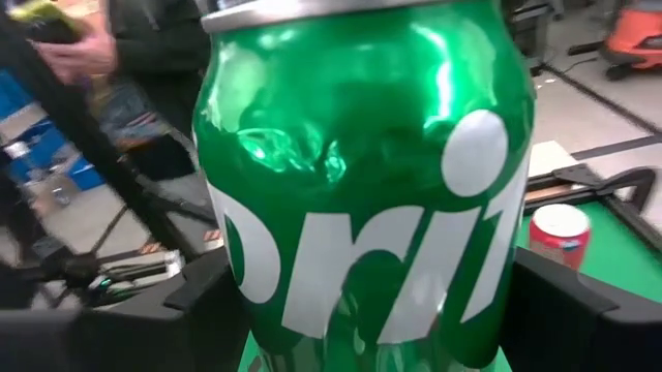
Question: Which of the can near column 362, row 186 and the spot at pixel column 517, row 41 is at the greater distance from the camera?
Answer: The spot at pixel column 517, row 41 is further away.

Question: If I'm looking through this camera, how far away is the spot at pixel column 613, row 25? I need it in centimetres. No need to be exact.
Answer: It's 223 cm away.

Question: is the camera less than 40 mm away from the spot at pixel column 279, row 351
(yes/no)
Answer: no

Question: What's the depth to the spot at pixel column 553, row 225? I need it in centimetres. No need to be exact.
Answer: Approximately 40 cm.

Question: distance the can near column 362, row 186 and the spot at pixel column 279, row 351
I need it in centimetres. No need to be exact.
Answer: 4 cm or so.

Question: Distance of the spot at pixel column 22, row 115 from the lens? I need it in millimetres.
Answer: Its depth is about 3035 mm.

